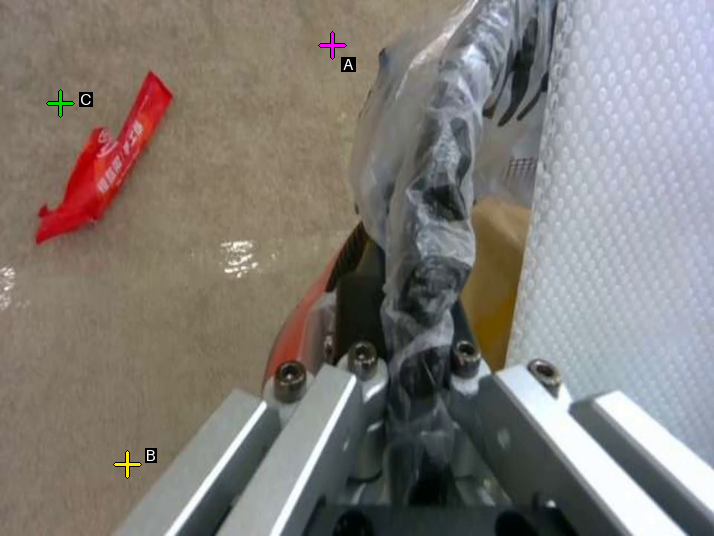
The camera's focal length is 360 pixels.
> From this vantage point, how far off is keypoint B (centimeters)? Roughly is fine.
39 centimeters
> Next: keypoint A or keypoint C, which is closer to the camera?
keypoint C
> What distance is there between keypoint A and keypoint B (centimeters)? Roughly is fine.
66 centimeters
